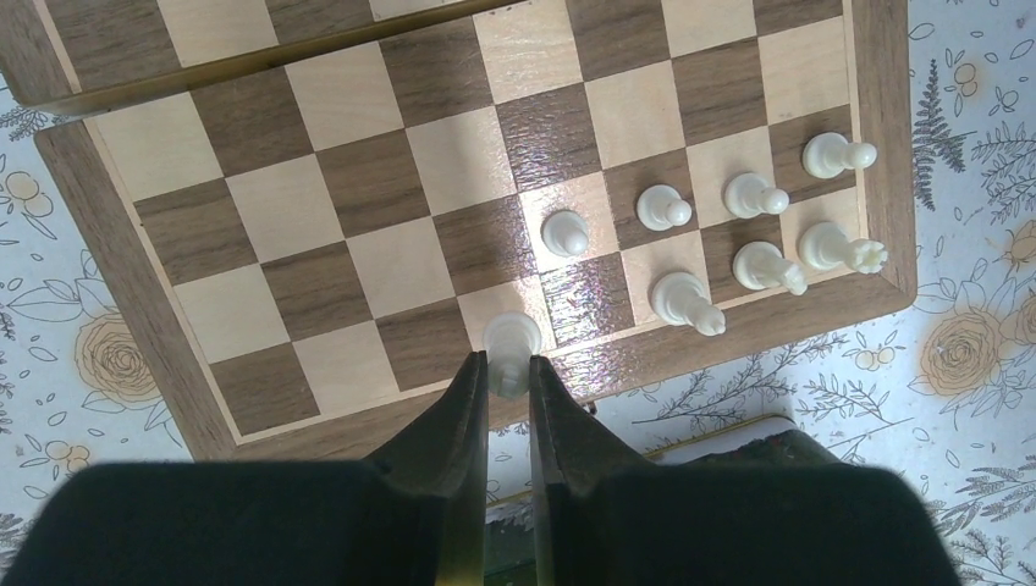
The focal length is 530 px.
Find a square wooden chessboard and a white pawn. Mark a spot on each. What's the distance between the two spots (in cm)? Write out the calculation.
Square wooden chessboard: at (310, 202), depth ≈ 17.6 cm
White pawn: at (832, 155), depth ≈ 18.1 cm
Offset in the image plane ≈ 18.0 cm
Depth offset = 18.1 − 17.6 = 0.5 cm
Straight-line distance = √(offset in the image plane² + depth offset²) = √(18.0² + 0.5²) = 18.0 cm
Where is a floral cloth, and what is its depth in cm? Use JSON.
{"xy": [908, 387], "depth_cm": 24.8}
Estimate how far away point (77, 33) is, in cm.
15.7
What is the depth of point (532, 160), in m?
0.18
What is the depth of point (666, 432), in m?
0.24
